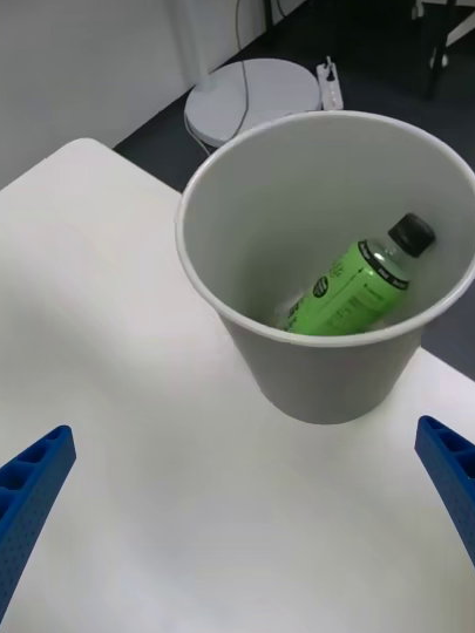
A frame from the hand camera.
depth of point [76, 436] (millimetres):
496
point [63, 555]/point [320, 272] farther from lens:
point [320, 272]
which nearer point [74, 531] or point [195, 2]:
point [74, 531]
farther from viewpoint point [62, 69] vs point [129, 110]:
point [129, 110]
estimated 3D distance, point [74, 531] to point [63, 555] (millimetres):
21
